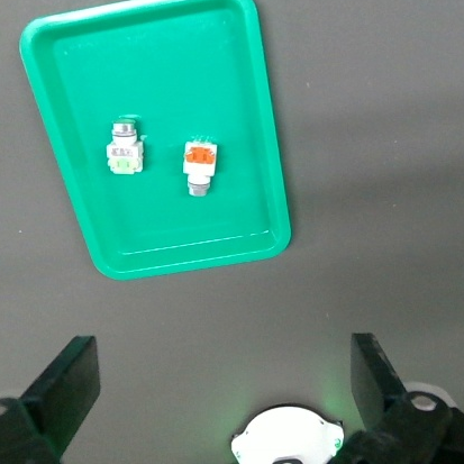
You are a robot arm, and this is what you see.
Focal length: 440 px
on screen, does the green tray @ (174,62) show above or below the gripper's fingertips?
above

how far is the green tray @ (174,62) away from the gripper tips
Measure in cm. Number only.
41.7

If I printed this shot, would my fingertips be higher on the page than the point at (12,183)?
no

